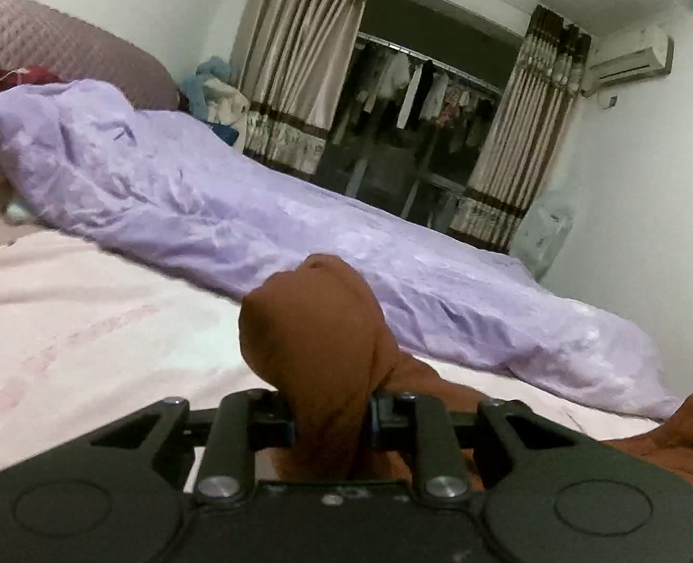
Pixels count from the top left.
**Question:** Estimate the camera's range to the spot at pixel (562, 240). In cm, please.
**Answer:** 239 cm

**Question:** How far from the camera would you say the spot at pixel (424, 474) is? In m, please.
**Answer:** 0.06 m

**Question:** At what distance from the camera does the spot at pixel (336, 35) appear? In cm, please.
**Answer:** 222 cm

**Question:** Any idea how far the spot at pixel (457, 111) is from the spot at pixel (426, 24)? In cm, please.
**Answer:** 81 cm

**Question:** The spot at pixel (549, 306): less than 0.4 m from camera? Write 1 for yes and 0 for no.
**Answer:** 0

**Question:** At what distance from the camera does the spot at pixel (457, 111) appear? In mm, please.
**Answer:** 2979 mm

